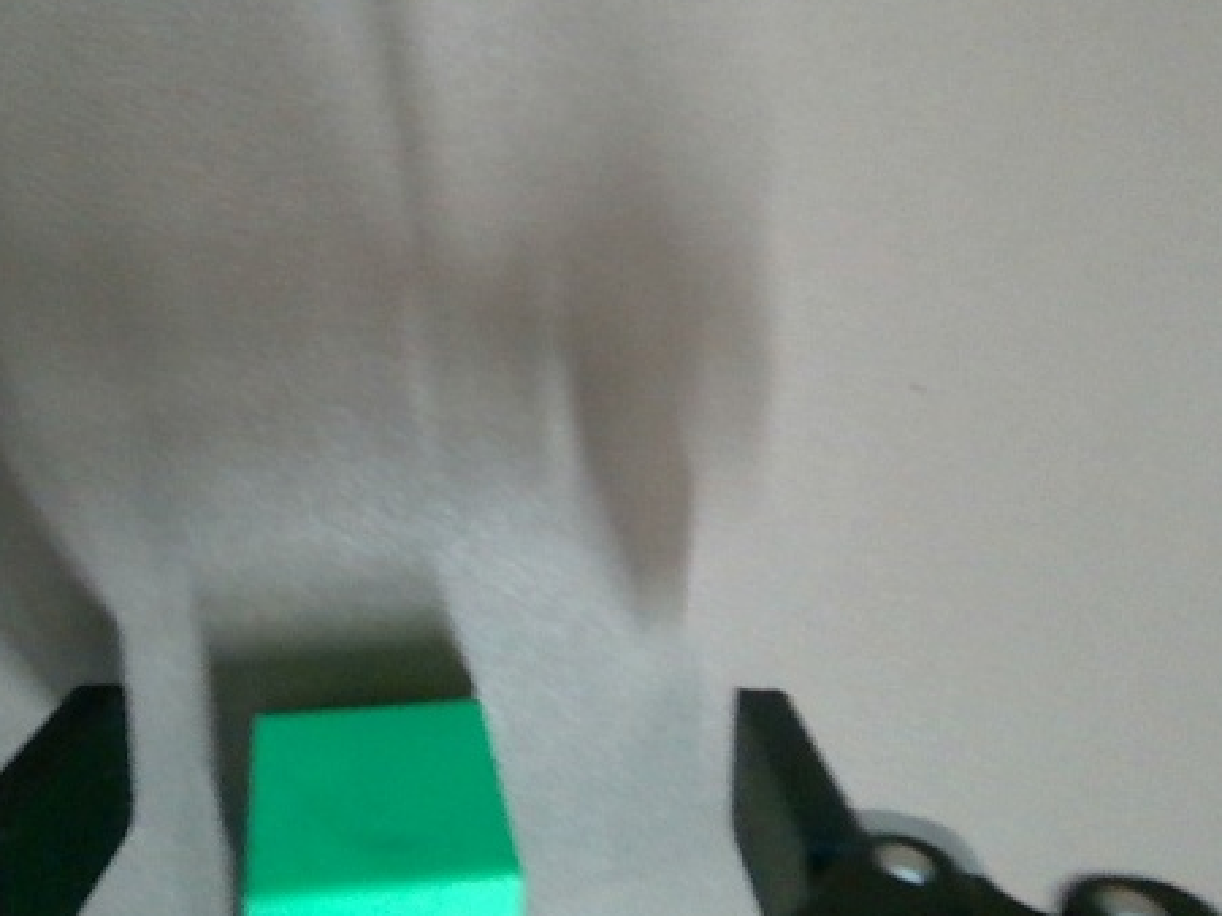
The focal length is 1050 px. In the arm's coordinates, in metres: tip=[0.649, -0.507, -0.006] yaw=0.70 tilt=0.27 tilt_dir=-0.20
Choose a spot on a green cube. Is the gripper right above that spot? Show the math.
Green cube: at (377, 849)
Spot straight below the gripper: (435, 758)
Offset right in the picture ≈ -0.011 m
Offset up in the picture ≈ 0.009 m (as if seen from straight overhead; perspective puts the point's pixel below the landing spot)
Picture right, in the arm's axes = (cos(yaw), sin(yaw)) = (cos(0.70), sin(0.70)) = (0.765, 0.644)
Picture up, in the arm's axes = (-sin(yaw), cos(yaw)) = (-0.644, 0.765)
Move = offset right × picture right + offset up × picture up = -0.011 × (0.765, 0.644) + 0.009 × (-0.644, 0.765) = (-0.014, 0.000) m
Target = tip + move = (0.649, -0.507) + (-0.014, 0.000) = (0.635, -0.507) m
Distance to move = √((-0.014)² + 0.000²) = 0.014 m
Lined up (within 0.02 m)? 0.014 < 0.02, so yes
